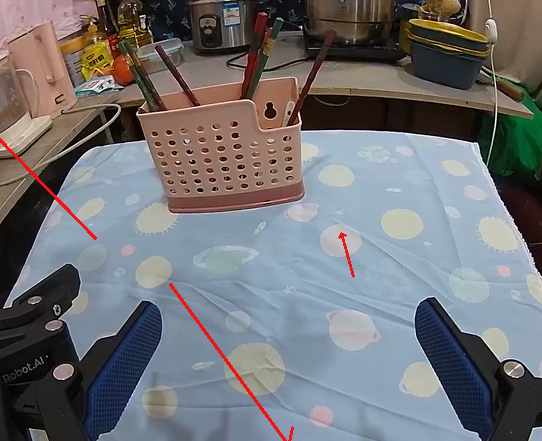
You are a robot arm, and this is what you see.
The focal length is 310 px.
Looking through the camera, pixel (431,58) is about 611 millimeters away.
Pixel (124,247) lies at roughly 374 millimeters from the camera.
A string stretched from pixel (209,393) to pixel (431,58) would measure 783 millimeters.
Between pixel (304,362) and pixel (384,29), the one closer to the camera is pixel (304,362).
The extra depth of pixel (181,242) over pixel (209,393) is 133 millimeters.
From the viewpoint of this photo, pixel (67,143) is 527 millimeters away.
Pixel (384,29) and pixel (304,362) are 854 millimeters apart.
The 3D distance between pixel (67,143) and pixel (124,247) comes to 330 millimeters.
